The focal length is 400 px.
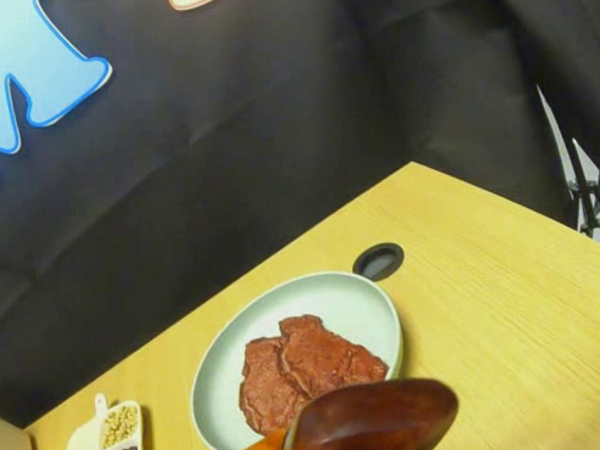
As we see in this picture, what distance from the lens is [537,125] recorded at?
1.836ft

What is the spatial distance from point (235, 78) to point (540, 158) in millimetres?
520

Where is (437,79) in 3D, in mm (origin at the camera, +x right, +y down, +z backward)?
(216, -272, -571)

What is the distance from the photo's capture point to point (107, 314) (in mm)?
569

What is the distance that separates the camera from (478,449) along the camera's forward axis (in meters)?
0.181

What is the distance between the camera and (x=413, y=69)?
573mm

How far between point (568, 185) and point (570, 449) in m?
0.641

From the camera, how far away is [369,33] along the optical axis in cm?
55.7

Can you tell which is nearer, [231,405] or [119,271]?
[231,405]

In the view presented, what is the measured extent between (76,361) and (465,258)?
631 millimetres

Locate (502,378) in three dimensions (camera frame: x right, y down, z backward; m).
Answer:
(0.132, 0.110, -0.214)

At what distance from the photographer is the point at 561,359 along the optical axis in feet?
0.655

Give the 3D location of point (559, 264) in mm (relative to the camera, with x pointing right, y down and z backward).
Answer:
(206, 29, -264)

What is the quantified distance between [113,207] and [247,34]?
1.140ft

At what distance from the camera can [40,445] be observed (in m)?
0.413

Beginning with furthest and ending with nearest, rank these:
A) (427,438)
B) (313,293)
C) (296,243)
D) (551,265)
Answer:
(296,243) > (313,293) > (551,265) > (427,438)

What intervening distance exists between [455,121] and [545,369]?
1.641 ft

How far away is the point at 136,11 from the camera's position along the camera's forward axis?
46.4 centimetres

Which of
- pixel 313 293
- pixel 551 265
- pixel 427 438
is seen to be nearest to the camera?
pixel 427 438

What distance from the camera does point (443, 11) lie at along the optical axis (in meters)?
0.518

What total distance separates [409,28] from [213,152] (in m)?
0.382

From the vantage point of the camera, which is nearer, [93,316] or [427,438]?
[427,438]
